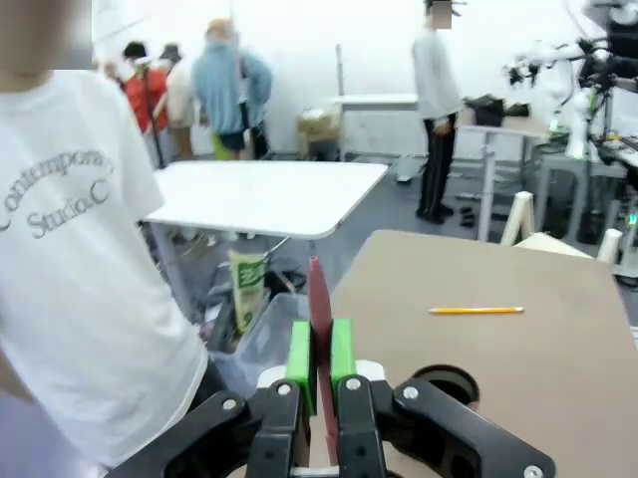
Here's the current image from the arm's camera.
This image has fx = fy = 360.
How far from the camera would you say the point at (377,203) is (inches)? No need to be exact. ~128 inches
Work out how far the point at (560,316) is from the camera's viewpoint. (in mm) ~558 millimeters
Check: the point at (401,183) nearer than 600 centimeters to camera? yes
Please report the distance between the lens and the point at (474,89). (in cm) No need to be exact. ~338 centimeters
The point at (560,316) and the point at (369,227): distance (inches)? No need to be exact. ~91 inches
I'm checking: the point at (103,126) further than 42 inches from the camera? no
